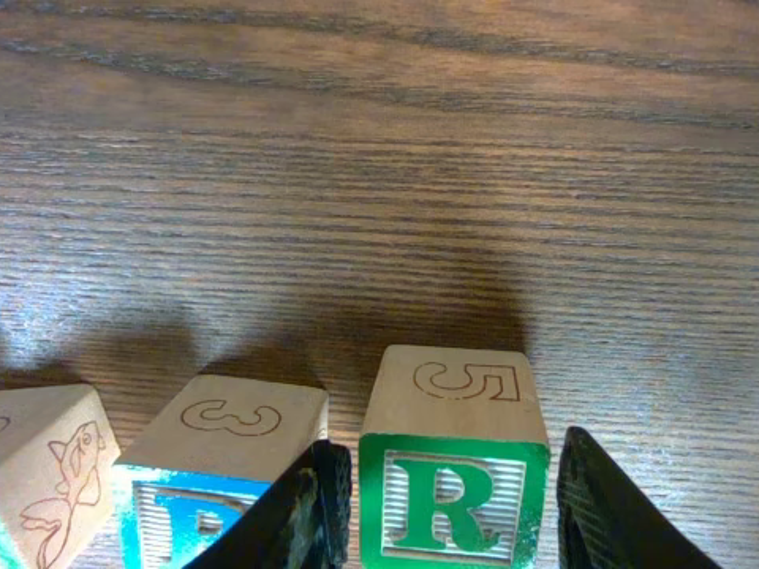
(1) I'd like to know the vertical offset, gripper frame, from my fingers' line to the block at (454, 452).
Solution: up by 0.5 inches
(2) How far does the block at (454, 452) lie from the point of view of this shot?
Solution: about 3.2 inches
